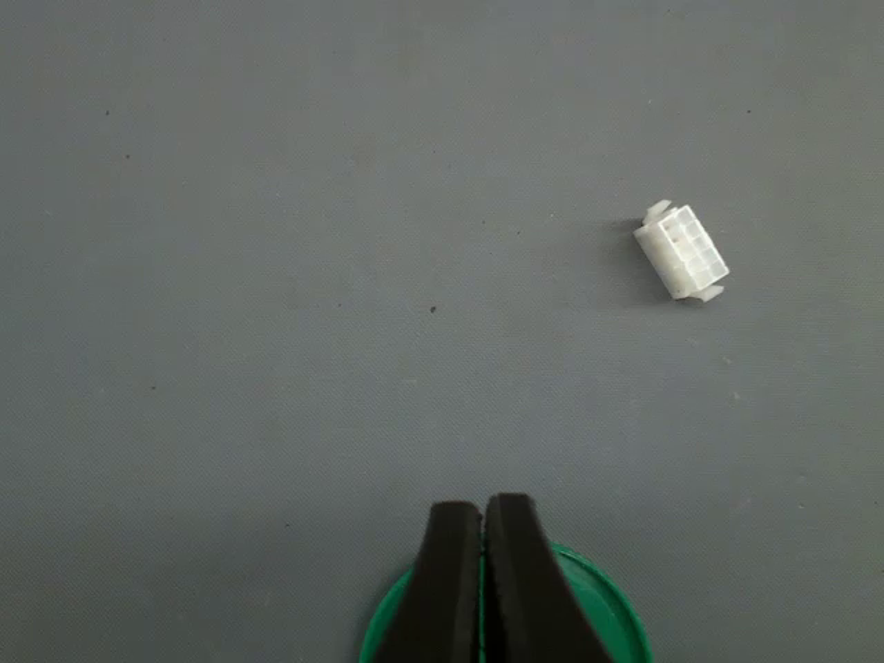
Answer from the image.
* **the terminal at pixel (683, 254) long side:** 3 cm
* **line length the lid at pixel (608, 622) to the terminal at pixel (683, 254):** 11 cm
